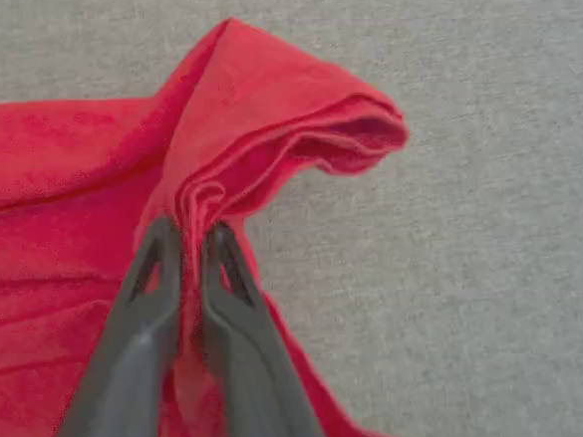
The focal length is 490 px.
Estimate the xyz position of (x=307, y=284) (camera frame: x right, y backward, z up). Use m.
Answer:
(0.005, -0.172, -0.022)

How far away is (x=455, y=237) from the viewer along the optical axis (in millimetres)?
189

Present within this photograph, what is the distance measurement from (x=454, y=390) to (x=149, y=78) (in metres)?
0.149

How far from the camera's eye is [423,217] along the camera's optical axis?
186mm

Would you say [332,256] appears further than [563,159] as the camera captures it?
No

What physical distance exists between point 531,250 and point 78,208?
6.20 inches

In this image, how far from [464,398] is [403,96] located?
0.346ft

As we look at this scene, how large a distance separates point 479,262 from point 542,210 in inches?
1.22

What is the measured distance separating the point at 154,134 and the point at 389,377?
0.361 feet

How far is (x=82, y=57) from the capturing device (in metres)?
0.170

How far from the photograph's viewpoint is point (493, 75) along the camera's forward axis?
0.665 feet

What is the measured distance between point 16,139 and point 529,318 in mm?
183

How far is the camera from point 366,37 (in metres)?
0.195

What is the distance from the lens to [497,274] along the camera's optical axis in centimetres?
19.0

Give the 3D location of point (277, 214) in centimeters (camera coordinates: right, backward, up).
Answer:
(-0.5, -17.4, 0.1)

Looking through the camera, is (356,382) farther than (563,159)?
No

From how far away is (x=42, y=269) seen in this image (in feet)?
0.502

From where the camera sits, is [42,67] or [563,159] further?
[563,159]

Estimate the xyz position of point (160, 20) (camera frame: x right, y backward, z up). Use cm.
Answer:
(-4.9, -17.9, 7.6)

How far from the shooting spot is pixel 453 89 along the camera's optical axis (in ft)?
0.649

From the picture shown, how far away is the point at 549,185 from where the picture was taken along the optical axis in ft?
0.657
